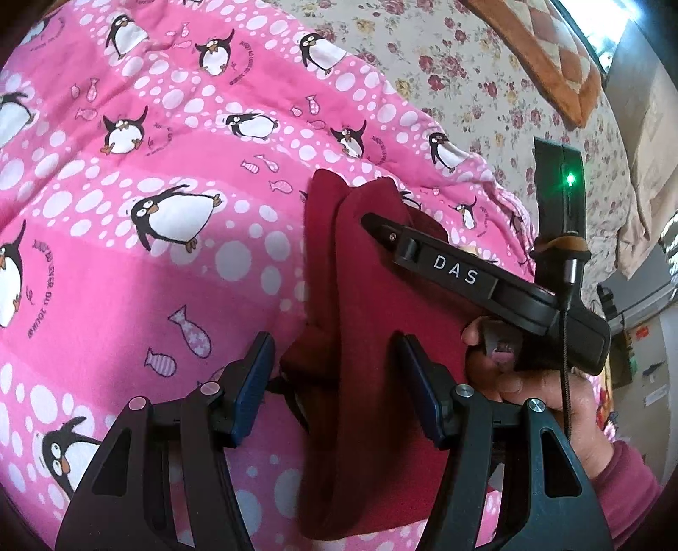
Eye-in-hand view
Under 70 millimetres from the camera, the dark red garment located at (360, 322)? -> no
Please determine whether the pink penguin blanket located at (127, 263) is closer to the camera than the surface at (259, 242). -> yes
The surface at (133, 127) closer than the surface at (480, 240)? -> yes
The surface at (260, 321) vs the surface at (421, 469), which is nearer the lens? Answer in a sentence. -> Looking at the surface at (260, 321) and the surface at (421, 469), what sits nearer the lens is the surface at (421, 469).
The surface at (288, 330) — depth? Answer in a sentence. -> Along the camera's viewing axis, the surface at (288, 330) is 125 millimetres out.
